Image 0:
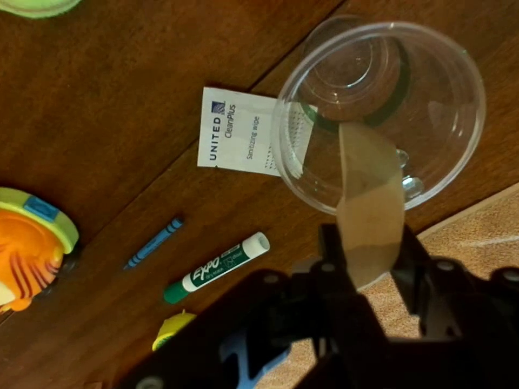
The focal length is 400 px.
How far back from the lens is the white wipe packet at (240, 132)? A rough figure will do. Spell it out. Twenty-nine centimetres.
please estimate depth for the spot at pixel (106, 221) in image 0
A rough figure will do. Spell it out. Thirty-five centimetres.
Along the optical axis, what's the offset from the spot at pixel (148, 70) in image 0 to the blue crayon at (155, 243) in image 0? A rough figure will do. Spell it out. Nine centimetres.
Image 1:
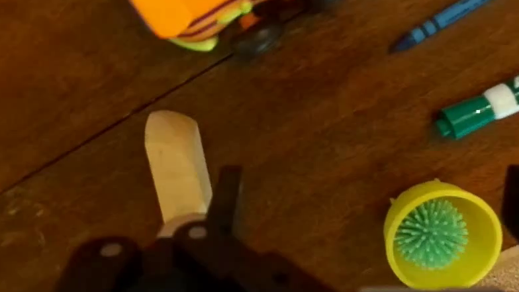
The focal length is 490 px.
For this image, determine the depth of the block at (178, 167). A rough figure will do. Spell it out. Twenty-five centimetres.
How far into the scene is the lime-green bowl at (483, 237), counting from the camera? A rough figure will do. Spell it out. Twenty-five centimetres.
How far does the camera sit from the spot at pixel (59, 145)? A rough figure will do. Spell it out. Twenty-eight centimetres.
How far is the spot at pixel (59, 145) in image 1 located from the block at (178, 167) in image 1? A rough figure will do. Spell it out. Seven centimetres.
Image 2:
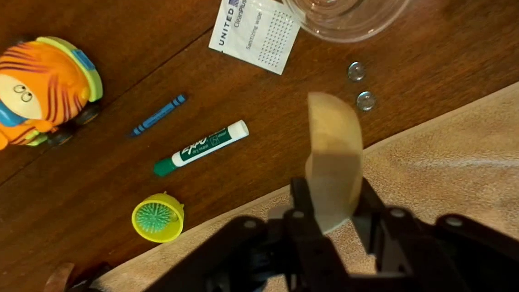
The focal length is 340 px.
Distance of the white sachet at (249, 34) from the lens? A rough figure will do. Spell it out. Thirty-four centimetres.
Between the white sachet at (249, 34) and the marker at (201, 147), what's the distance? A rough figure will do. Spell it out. Thirteen centimetres.
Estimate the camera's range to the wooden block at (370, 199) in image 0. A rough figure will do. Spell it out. Fifteen centimetres.
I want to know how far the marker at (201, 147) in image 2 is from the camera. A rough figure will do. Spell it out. Thirty-eight centimetres.
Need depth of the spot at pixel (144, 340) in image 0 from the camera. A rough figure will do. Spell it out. Forty-six centimetres.
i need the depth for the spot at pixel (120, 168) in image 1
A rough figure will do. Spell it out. Twenty-eight centimetres.
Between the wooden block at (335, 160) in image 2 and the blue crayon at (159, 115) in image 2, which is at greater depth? The blue crayon.
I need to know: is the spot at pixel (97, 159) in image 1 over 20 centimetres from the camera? Yep.
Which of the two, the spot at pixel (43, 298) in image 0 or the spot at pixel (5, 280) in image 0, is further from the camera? The spot at pixel (43, 298) in image 0.
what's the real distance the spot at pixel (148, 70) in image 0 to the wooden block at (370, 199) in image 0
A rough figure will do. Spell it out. Nineteen centimetres.
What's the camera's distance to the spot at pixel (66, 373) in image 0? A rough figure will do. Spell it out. Fifty centimetres.
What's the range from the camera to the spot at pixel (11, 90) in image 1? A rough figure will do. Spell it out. Twenty-seven centimetres.
